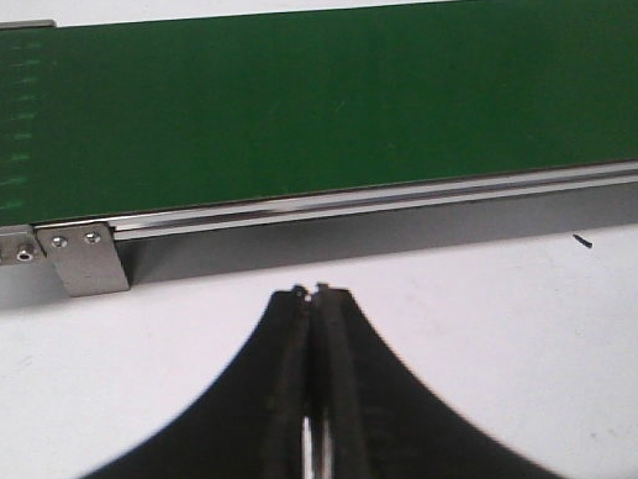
- pixel [211, 290] observed depth (cm): 36.6
- pixel [495, 384] to pixel [211, 290] straight line (cm): 17.0
- pixel [384, 208] distance to camera (cm): 33.8
- point-to-point distance pixel [285, 270]–pixel [305, 406] (cm): 28.2
- nearer item, pixel [305, 406] vs pixel [17, 445]: pixel [305, 406]
- est. distance pixel [575, 53] to pixel [384, 208] (cm): 17.5
